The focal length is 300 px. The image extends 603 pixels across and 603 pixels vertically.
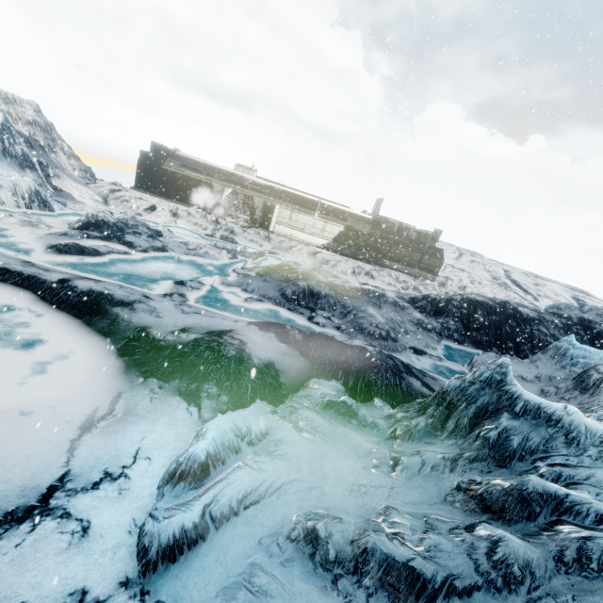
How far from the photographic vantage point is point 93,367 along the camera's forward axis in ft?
23.6

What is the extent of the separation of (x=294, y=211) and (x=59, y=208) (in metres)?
18.8

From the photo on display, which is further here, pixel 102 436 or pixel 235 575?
pixel 102 436

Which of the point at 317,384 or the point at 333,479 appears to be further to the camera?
the point at 317,384

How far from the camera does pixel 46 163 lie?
2166cm

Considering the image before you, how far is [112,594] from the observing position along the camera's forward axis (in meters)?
3.49

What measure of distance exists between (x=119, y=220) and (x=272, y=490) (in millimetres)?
17404

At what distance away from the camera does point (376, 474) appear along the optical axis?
4988 mm

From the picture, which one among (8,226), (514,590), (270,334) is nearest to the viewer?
(514,590)

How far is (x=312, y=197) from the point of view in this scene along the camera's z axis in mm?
32938

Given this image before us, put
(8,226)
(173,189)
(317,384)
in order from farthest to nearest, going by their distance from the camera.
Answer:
(173,189) > (8,226) > (317,384)

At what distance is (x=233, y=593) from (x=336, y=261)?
25009 millimetres

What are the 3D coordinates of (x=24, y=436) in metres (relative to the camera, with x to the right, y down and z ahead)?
(-4.75, 2.32, 5.18)

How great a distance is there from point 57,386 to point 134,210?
21.4m

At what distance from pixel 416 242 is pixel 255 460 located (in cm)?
3132

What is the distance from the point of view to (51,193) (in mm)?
20141

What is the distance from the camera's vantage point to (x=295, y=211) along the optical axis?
30.5m

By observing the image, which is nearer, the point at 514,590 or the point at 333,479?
the point at 514,590

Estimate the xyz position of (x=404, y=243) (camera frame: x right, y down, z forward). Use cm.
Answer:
(1055, -593, 3084)

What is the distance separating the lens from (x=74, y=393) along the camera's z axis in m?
6.38

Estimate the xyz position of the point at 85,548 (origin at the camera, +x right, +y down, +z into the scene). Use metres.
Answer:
(-2.73, 3.12, 3.81)

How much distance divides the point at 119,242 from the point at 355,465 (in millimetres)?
16094

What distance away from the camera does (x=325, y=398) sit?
7219 mm
